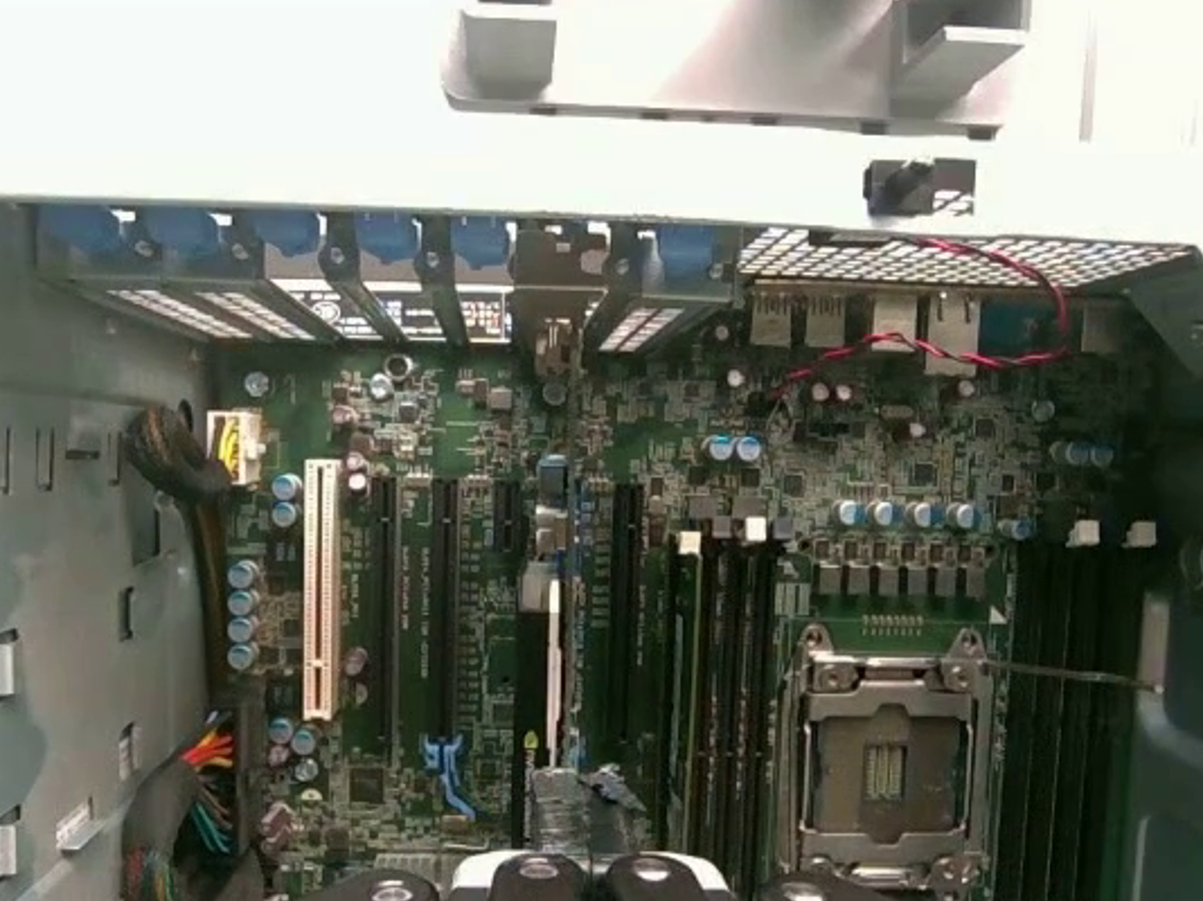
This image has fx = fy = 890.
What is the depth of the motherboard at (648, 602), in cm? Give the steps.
Actual size ≈ 27.4 cm
Endpoints: (229, 582), (1019, 621)
Apparent size = √((1019 − 229)² + (621 − 582)²) = 791 px
Distance from the camera = focal length × actual size / apparent size = 890 × 27.4 / 791 = 30.8 cm
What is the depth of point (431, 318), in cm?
25.0
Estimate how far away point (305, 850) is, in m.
0.309
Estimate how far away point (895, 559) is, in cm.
30.9
